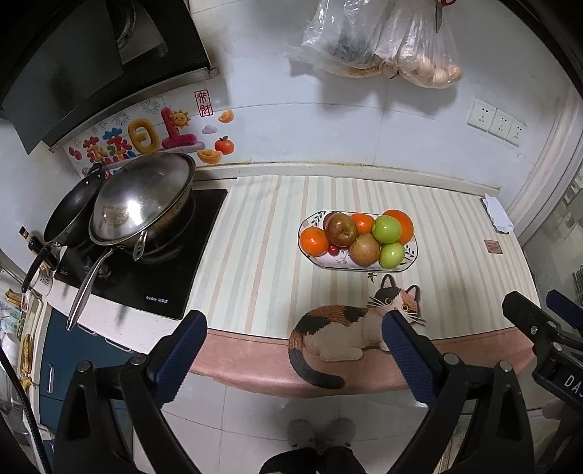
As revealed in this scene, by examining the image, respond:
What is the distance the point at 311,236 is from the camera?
1.472ft

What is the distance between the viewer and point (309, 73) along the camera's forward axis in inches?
15.95

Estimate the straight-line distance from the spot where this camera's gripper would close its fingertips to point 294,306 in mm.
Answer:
311

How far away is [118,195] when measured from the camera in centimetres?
37.4

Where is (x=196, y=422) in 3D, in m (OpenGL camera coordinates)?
(-0.520, -0.941, -0.844)

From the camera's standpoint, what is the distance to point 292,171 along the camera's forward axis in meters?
0.65

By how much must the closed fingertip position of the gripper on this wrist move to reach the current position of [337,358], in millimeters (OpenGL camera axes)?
(82, -167, -235)

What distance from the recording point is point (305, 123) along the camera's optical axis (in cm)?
52.5

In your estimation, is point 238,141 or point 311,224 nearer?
point 311,224

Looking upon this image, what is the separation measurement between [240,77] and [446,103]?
0.53 metres

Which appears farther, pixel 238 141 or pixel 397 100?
pixel 238 141

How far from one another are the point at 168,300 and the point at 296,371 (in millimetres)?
316

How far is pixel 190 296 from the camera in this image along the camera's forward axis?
45.1 cm

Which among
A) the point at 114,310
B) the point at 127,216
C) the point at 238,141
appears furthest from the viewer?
the point at 238,141

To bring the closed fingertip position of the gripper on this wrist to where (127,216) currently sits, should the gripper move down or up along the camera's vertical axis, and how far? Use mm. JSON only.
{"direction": "up", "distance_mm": 98}

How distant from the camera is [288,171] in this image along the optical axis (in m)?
0.65

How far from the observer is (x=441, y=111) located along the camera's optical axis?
0.41 metres

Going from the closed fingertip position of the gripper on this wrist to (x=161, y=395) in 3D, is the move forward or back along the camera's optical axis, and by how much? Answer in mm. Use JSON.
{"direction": "back", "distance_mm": 71}

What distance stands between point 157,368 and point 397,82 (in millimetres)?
628

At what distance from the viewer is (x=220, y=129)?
550 millimetres

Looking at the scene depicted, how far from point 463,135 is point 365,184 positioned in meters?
0.36

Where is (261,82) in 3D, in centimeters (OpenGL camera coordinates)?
(-7.6, 39.9, -43.3)

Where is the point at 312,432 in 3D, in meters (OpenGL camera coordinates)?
(0.095, -0.893, -0.801)

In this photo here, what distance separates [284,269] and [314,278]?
0.226ft

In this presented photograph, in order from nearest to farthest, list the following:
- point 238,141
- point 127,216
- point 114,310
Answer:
1. point 127,216
2. point 114,310
3. point 238,141

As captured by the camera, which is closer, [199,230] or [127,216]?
[127,216]

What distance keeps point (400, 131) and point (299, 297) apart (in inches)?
19.95
